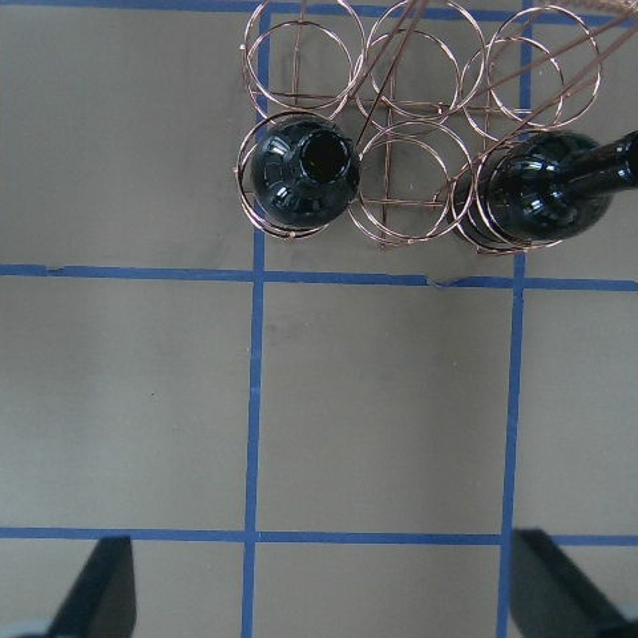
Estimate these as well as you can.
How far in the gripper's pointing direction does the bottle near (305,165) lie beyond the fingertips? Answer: 15.2 cm.
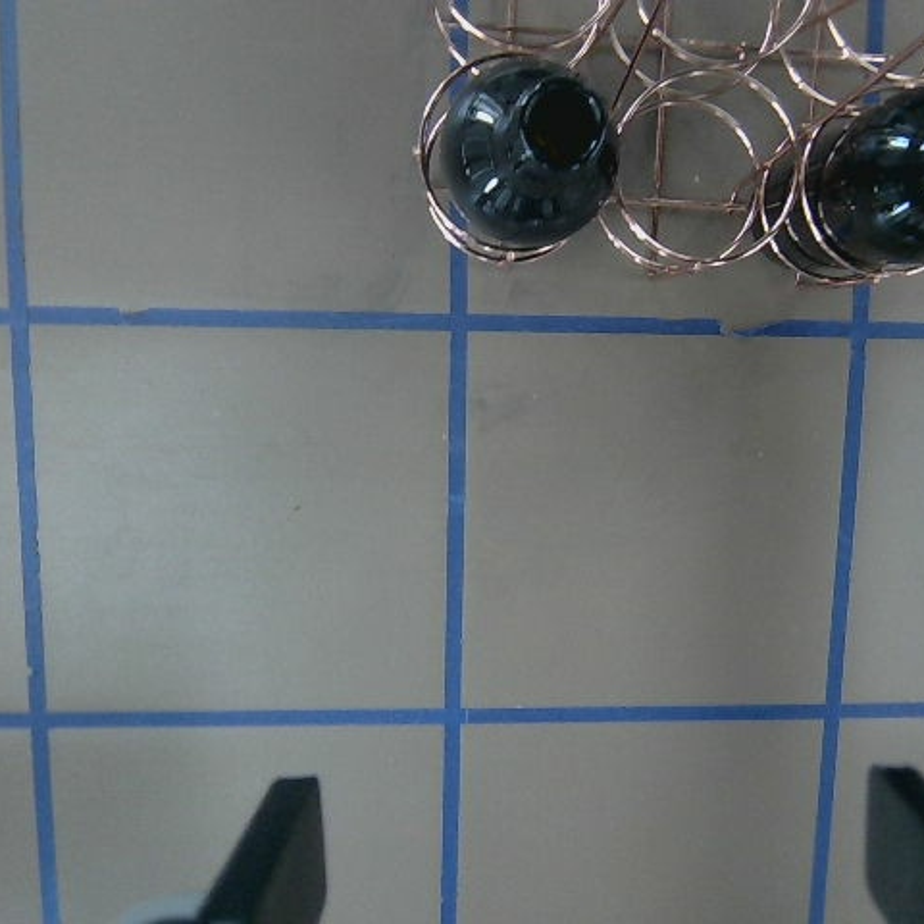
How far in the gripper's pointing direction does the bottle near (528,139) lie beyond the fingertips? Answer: 11.1 cm.
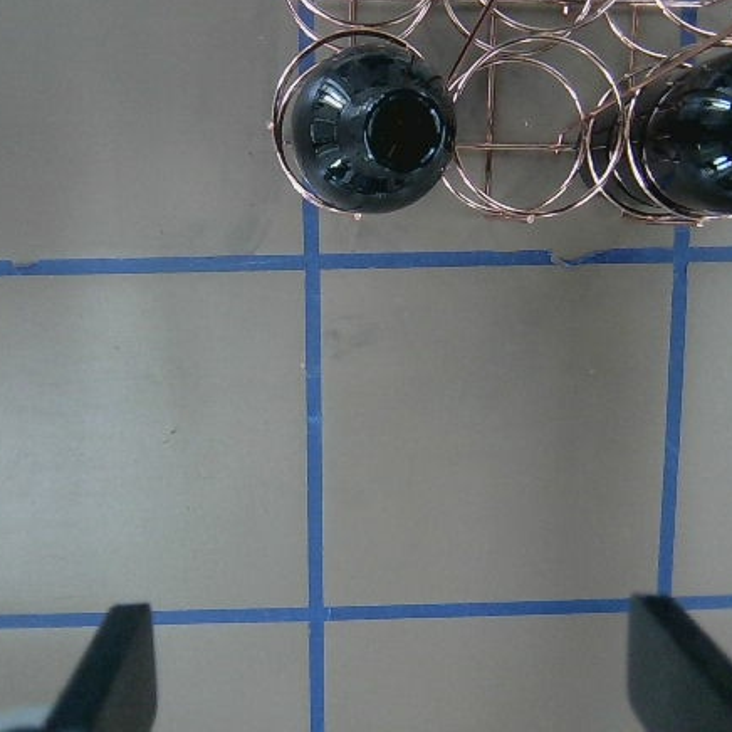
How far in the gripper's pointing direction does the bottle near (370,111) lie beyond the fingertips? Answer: 8.9 cm.
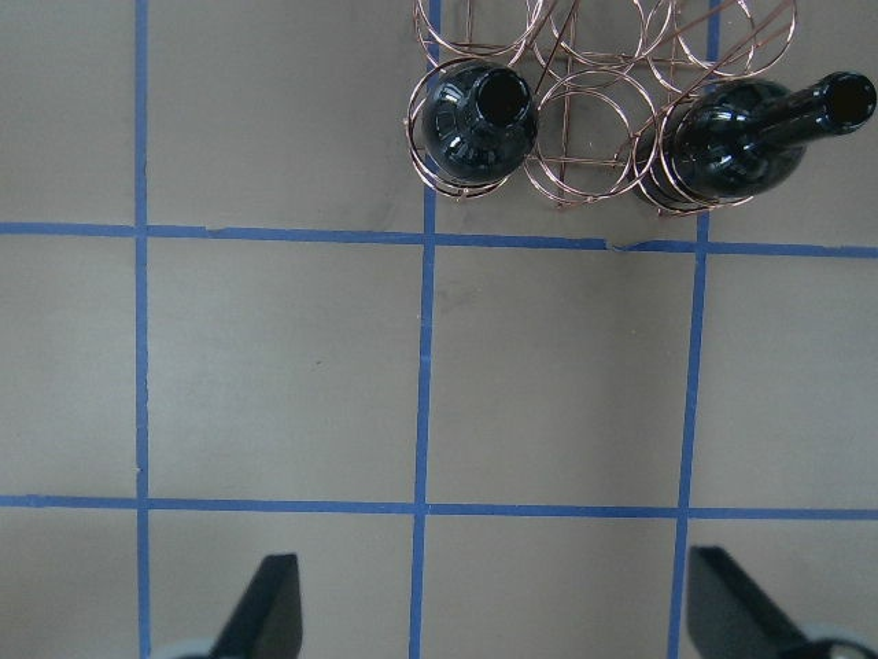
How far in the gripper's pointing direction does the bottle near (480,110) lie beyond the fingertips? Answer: 14.3 cm.
